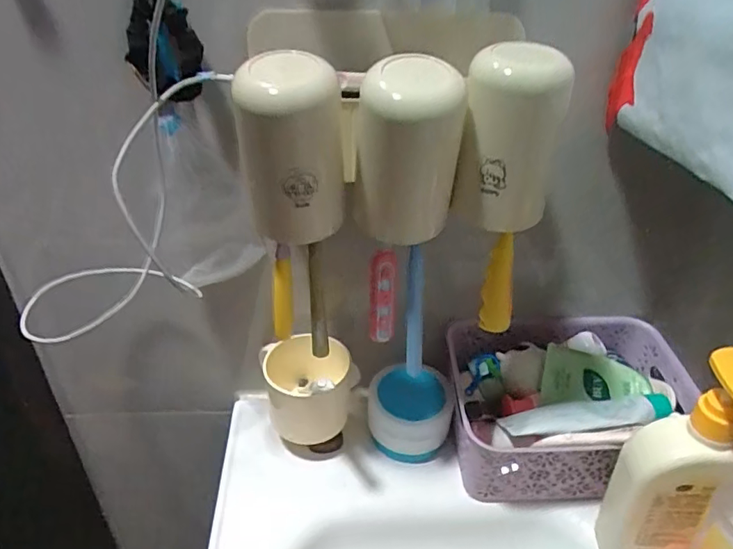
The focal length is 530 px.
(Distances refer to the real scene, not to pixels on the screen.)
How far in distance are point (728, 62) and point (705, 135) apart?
0.138ft

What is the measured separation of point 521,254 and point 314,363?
305 mm

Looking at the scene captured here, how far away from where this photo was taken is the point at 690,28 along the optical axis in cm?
33.7

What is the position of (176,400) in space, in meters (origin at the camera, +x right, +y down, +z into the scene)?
(-0.222, 0.148, 0.615)

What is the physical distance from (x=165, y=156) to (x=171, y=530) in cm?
57.0

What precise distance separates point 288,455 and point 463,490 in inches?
7.22

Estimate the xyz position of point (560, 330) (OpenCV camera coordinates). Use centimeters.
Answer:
(21.8, 6.3, 59.3)

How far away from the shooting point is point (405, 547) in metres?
0.51

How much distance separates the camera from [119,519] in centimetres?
72.7

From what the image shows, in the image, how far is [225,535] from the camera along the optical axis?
49.9cm

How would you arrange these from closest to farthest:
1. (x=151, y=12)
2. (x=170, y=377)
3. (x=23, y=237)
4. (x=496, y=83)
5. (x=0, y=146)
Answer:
(x=496, y=83) → (x=151, y=12) → (x=0, y=146) → (x=23, y=237) → (x=170, y=377)

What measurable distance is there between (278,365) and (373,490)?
0.16 meters

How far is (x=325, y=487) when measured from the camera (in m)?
0.53

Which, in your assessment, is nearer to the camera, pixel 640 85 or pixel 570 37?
pixel 640 85

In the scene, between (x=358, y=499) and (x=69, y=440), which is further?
(x=69, y=440)

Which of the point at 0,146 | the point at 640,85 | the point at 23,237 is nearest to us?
the point at 640,85

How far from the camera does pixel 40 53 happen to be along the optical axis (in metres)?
0.40

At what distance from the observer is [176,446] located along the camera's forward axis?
26.13 inches

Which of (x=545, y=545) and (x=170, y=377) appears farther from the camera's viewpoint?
(x=170, y=377)

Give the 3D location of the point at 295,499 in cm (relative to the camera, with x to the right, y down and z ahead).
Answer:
(-7.0, 22.4, 52.3)

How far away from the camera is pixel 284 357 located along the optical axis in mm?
563

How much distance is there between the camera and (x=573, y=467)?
0.48m

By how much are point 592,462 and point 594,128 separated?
31.9 cm
